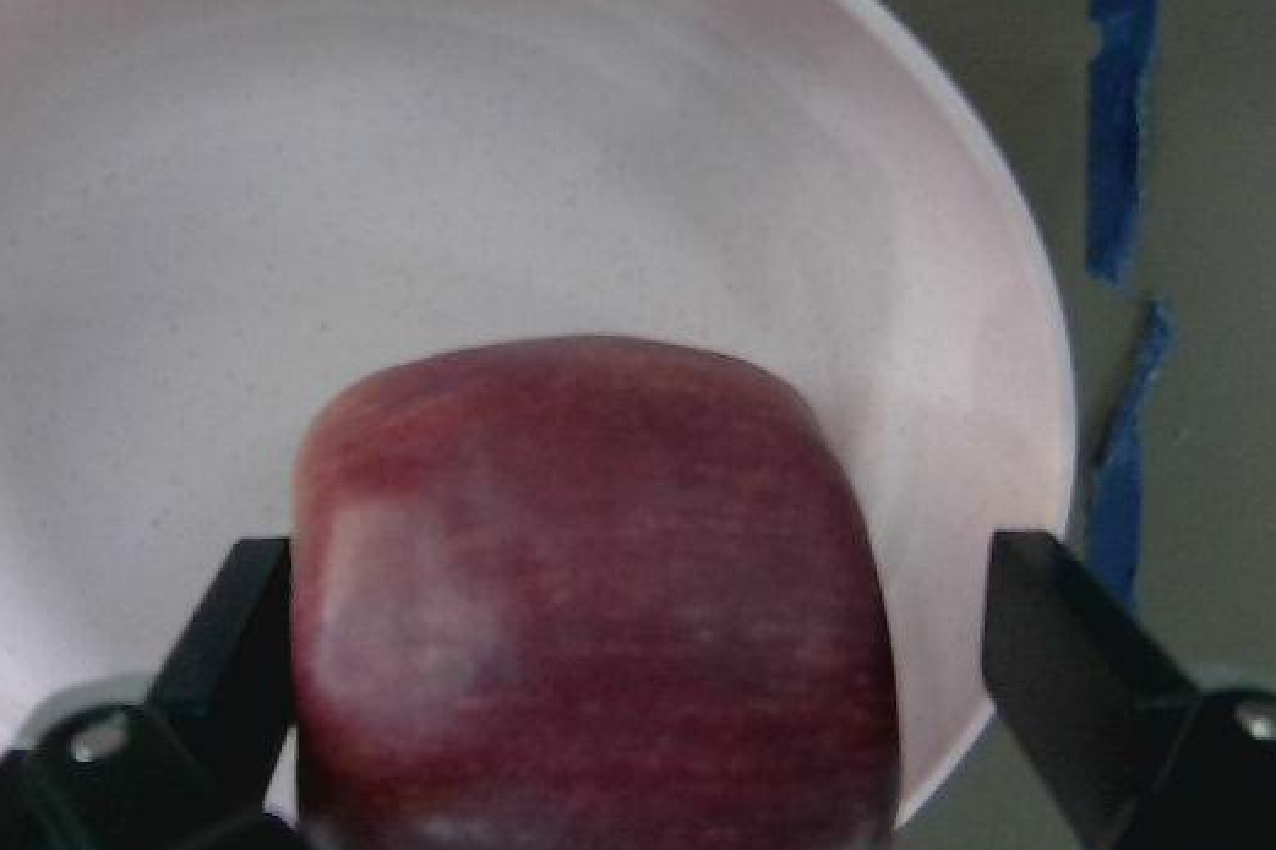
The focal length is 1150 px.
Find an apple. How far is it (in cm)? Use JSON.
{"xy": [593, 638], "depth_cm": 11.5}
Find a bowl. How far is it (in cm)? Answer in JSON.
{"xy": [197, 111], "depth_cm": 15.4}
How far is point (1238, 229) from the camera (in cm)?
17.8
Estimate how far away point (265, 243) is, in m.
0.163
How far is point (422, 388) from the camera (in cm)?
13.2
